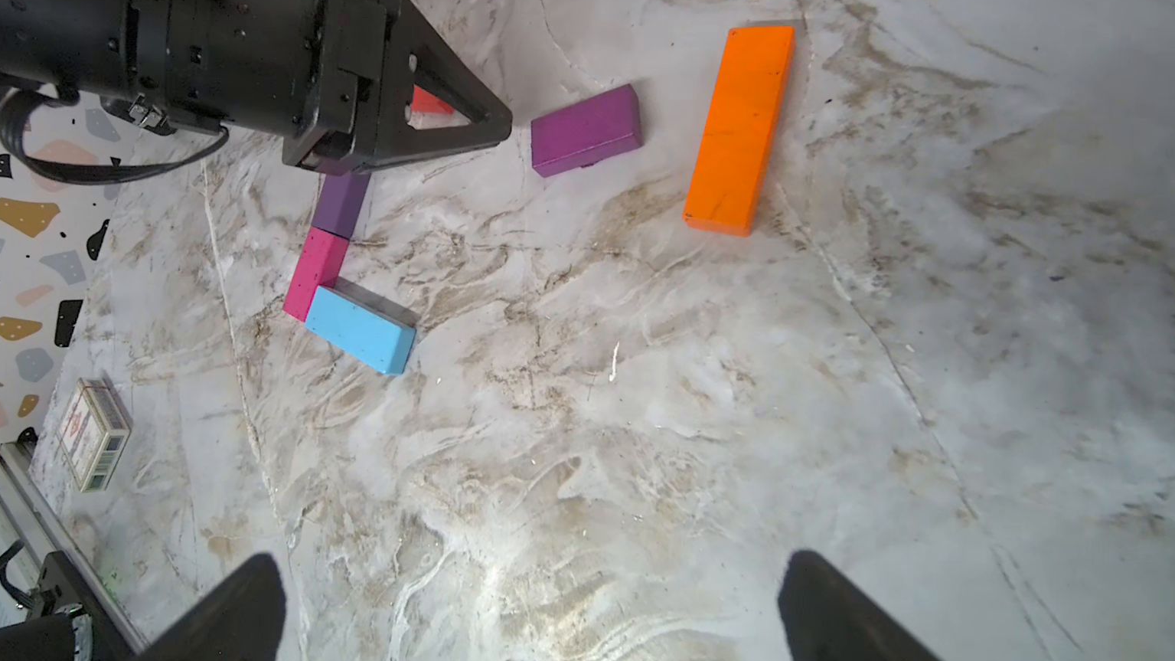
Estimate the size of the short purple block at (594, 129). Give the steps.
Actual size ≈ 6.0 cm
Edges: (531, 152), (638, 113)
Size in the image = √((638 − 531)² + (152 − 113)²) = 114 px
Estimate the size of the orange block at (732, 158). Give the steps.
Actual size ≈ 9.0 cm
Edges: (714, 231), (765, 27)
Size in the image = √((765 − 714)² + (231 − 27)²) = 210 px
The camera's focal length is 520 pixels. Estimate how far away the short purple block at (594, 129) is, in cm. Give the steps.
Distance from the camera = focal length × actual size / size in the image = 520 × 6.0 / 114 = 27.4 cm
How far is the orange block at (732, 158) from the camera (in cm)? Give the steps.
Distance from the camera = focal length × actual size / size in the image = 520 × 9.0 / 210 = 22.3 cm
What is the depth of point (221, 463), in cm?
39.2
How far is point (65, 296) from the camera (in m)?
0.620
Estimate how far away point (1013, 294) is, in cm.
18.6
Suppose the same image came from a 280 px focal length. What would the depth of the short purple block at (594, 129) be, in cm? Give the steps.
Distance from the camera = focal length × actual size / size in the image = 280 × 6.0 / 114 = 14.7 cm
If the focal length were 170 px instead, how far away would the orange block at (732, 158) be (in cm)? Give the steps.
Distance from the camera = focal length × actual size / size in the image = 170 × 9.0 / 210 = 7.3 cm
